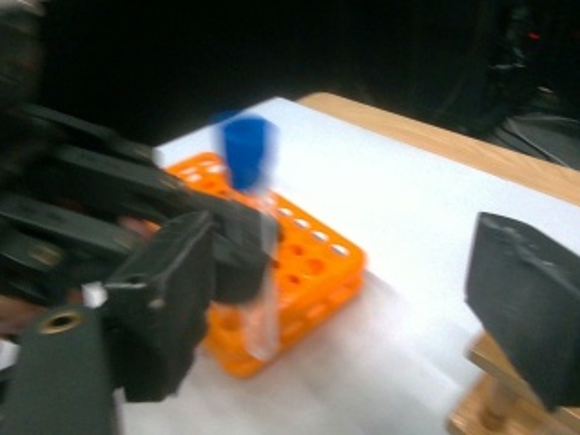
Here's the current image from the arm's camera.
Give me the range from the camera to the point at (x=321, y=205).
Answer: 42 centimetres
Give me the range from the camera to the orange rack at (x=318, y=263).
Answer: 29 centimetres
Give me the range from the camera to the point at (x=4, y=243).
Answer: 12 centimetres
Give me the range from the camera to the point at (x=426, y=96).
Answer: 156 centimetres
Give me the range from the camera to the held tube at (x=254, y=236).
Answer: 14 centimetres
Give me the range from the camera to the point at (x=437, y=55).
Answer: 145 centimetres
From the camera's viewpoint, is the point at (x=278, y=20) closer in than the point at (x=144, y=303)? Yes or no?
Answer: No
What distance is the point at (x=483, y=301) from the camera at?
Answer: 9 centimetres
